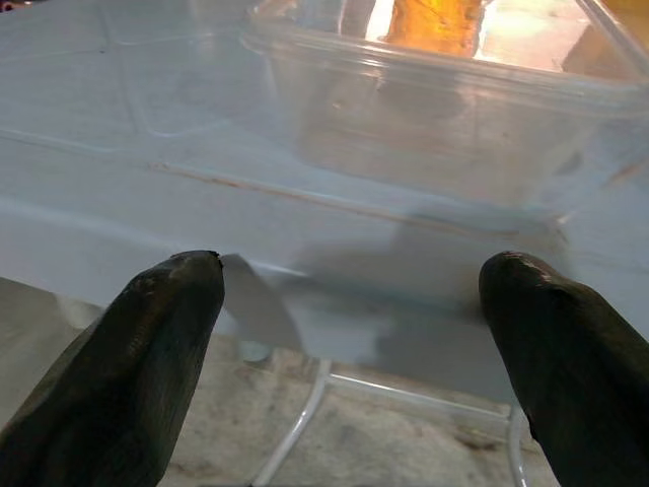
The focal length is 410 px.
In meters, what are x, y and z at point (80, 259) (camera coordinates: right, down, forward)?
(-0.076, 0.005, 0.126)

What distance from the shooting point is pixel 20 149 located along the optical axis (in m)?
0.149

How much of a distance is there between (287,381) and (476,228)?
83.6 centimetres

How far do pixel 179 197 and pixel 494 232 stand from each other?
98 mm

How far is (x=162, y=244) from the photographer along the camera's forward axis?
0.387ft

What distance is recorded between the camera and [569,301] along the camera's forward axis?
0.235 feet

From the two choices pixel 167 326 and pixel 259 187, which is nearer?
pixel 167 326

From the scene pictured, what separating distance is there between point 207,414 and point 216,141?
2.633 ft

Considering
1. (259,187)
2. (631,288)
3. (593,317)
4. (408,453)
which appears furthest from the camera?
(408,453)

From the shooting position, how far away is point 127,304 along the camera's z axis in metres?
0.070

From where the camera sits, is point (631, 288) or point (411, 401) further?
point (411, 401)

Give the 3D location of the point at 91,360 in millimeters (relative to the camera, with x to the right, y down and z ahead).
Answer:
(-35, 17, 61)

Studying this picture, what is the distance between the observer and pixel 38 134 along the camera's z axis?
6.21 inches

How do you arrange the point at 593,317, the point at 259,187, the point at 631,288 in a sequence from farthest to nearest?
1. the point at 259,187
2. the point at 631,288
3. the point at 593,317

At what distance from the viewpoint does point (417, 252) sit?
11.8 centimetres

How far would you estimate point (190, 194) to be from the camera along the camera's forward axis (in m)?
0.134

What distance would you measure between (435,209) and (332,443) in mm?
786

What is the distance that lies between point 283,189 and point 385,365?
0.213 ft

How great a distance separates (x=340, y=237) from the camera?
0.122 m

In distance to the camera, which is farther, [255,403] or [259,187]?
[255,403]

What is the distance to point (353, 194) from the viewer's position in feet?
0.450

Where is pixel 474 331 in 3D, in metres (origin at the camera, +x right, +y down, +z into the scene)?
(0.036, 0.022, 0.103)

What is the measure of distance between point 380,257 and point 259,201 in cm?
4.3
